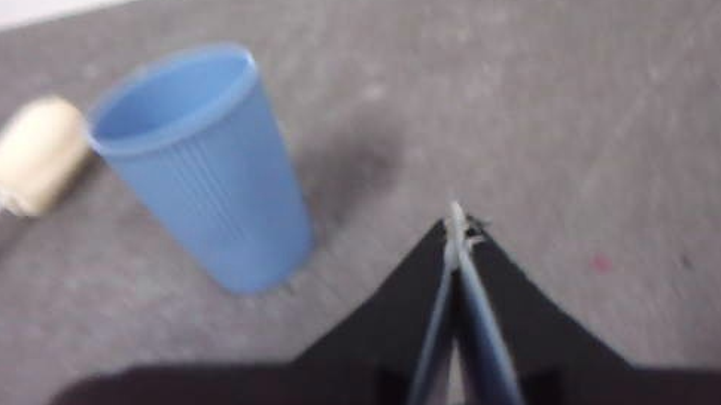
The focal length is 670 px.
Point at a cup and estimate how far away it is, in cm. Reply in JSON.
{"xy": [188, 131], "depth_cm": 28.3}
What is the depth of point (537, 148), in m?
0.382
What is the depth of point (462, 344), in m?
0.119
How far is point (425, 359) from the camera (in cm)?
8.6
